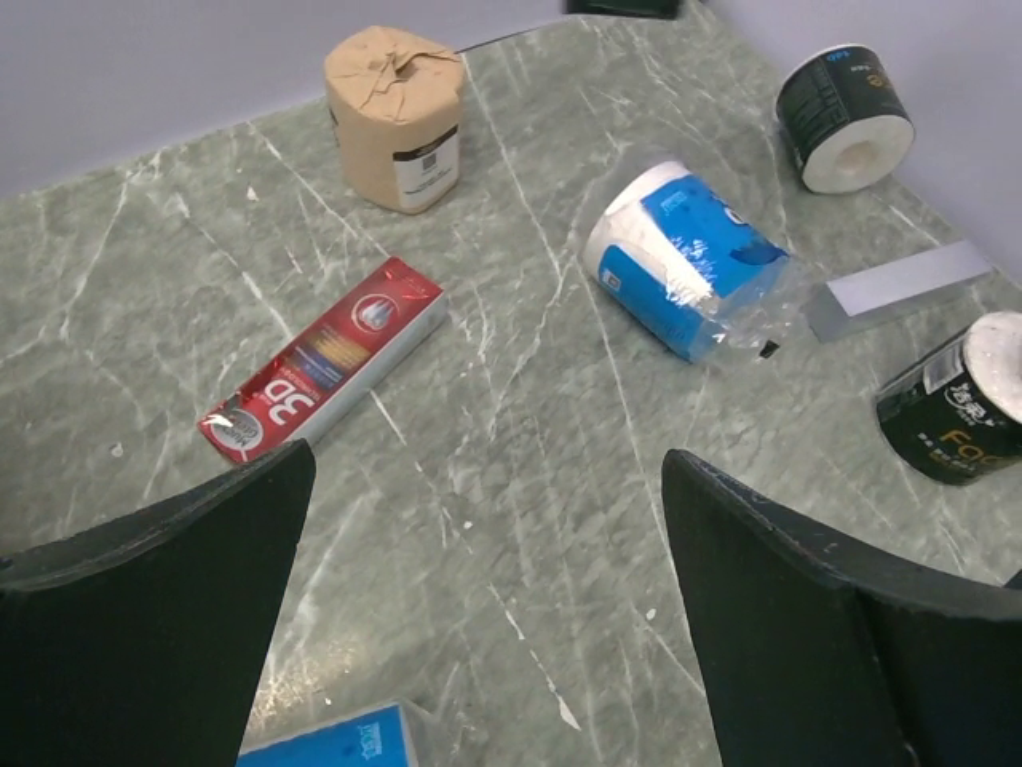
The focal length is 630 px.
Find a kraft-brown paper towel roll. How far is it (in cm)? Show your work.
Position in the image: (395, 83)
Edges: (335, 117), (459, 123)
Size in pixels = sqrt((459 - 335)^2 + (123 - 117)^2) = 124 px
Physical size: about 9.8 cm
Depth = focal length * physical size / size in pixels = 630 * 9.8 / 124 = 49.8 cm
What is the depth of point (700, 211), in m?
0.46
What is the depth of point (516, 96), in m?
0.66
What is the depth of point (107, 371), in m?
0.47
